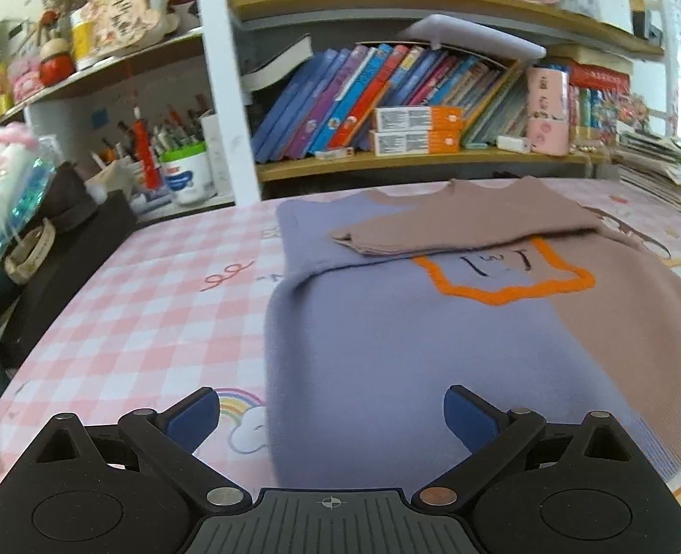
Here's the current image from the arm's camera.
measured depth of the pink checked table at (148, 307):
30 centimeters
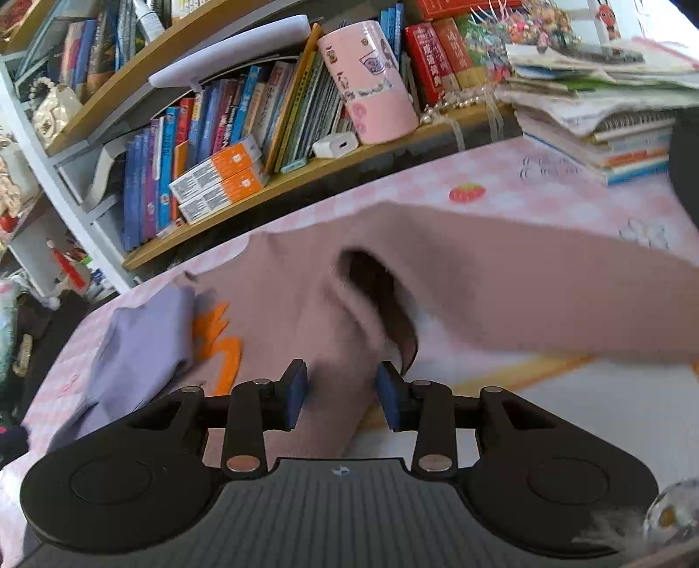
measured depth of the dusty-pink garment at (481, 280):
20 centimeters
